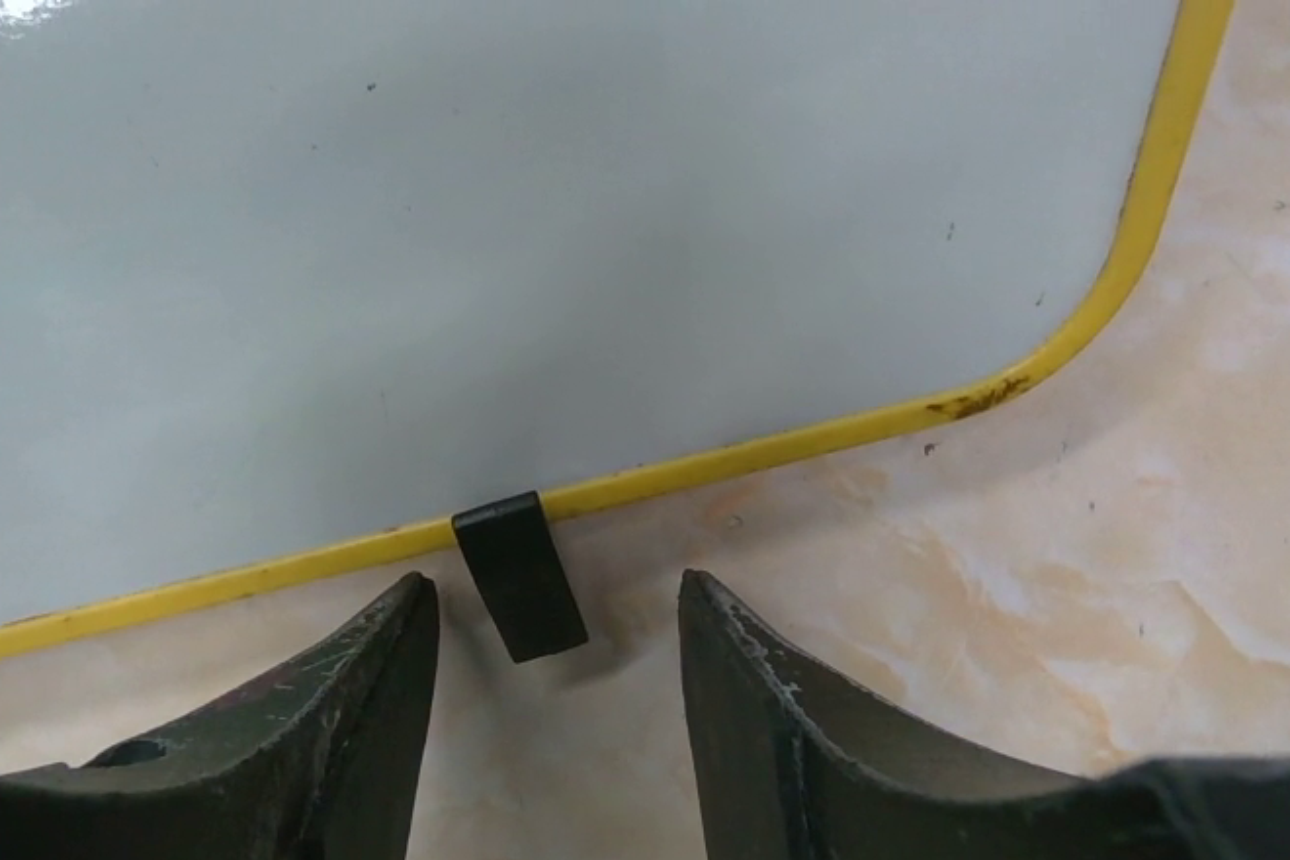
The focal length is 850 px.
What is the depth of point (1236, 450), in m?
0.15
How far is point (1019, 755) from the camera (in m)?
0.14
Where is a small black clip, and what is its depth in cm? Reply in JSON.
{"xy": [503, 532], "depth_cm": 12.2}
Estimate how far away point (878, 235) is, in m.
0.11
